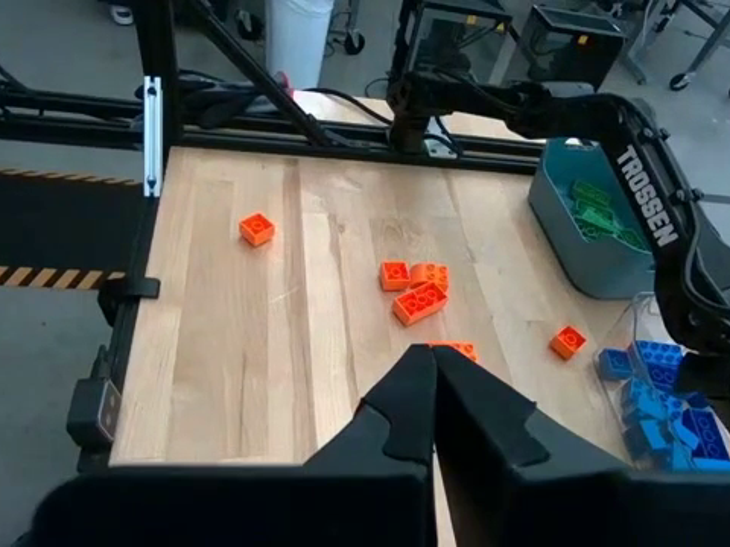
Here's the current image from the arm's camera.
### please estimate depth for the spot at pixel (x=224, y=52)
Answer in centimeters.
64.8 centimeters

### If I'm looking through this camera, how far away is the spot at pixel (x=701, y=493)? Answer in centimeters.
3.4 centimeters

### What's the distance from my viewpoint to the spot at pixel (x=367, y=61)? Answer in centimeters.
266.0 centimeters

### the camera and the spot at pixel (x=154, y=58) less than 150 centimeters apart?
yes

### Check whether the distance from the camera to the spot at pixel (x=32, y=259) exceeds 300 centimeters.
no

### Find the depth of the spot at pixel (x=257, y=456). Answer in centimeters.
46.8 centimeters

